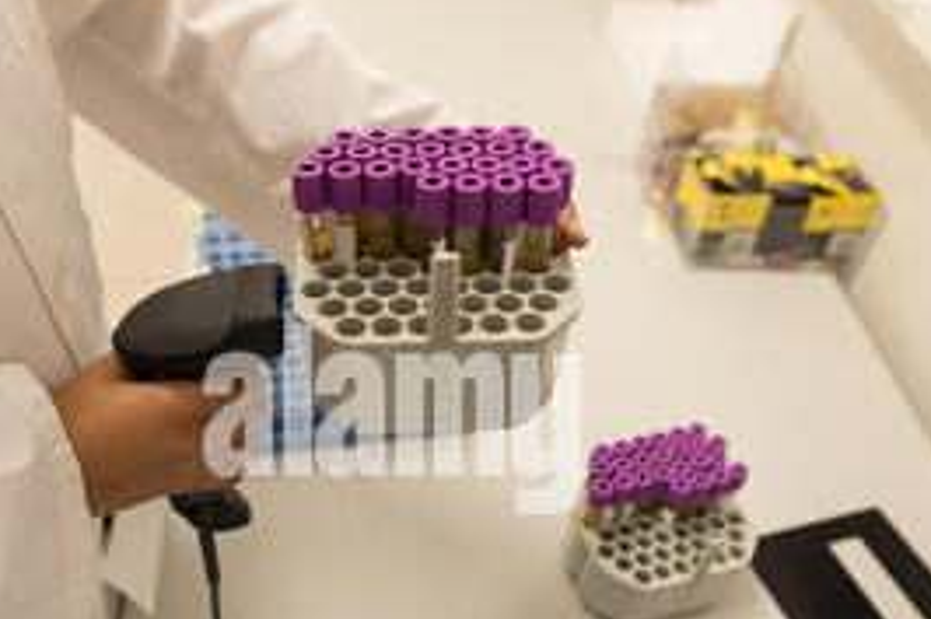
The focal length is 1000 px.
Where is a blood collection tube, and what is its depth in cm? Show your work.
Location: (467, 222)
Edge pixels: (467, 278), (470, 176)
Size in the image = √((470 - 467)² + (278 - 176)²) = 102 px
Real size ≈ 5.7 cm
Distance = focal length × real size / size in the image = 1000 × 5.7 / 102 = 55.9 cm
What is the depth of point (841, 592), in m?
0.813
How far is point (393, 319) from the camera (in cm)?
57.6
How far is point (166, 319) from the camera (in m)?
0.628
